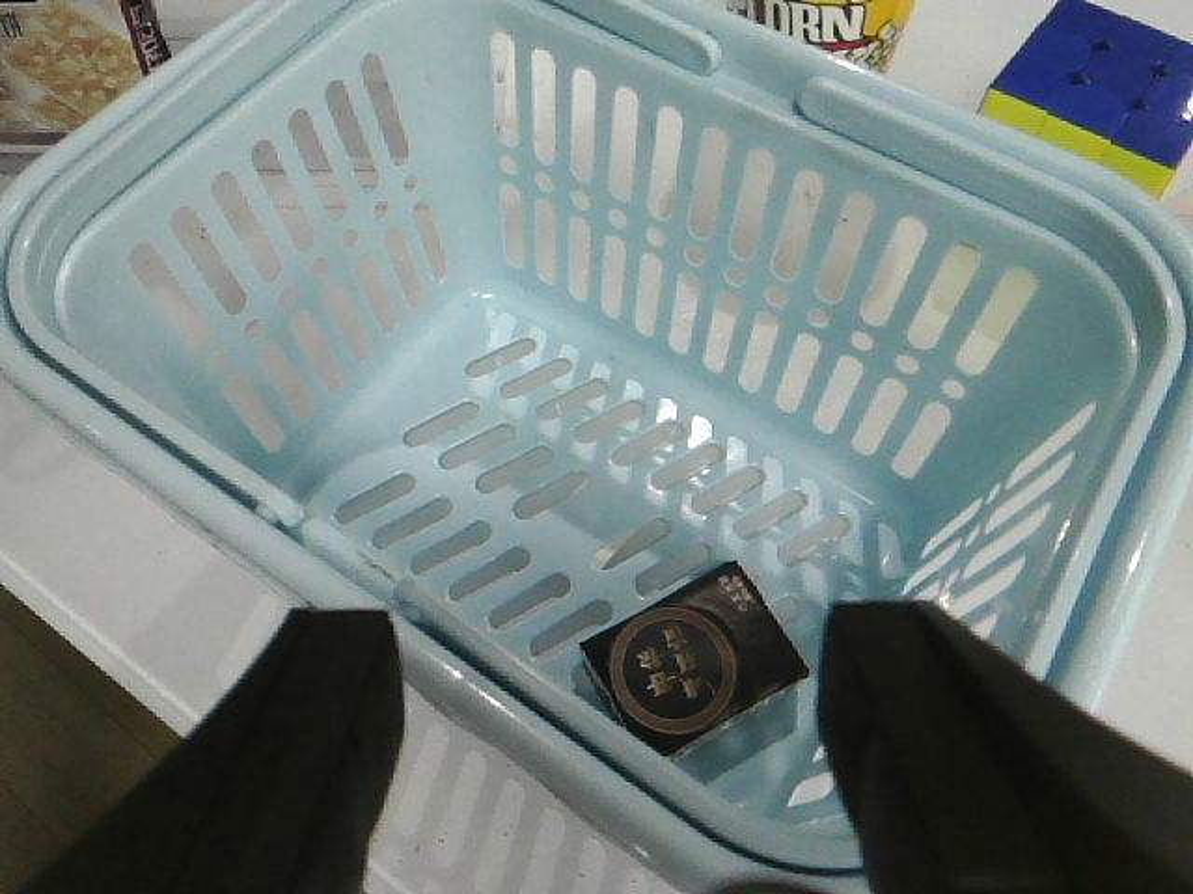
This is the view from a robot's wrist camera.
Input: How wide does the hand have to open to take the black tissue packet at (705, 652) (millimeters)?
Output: Something like 51 mm.
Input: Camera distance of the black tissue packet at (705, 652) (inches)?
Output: Close to 14.1 in.
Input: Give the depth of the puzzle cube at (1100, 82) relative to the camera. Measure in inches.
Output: Somewhere near 16.9 in.
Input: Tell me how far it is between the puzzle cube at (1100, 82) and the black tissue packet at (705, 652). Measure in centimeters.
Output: roughly 32.1 cm
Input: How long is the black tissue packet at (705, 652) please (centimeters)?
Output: I'd put the black tissue packet at (705, 652) at 7.3 cm.
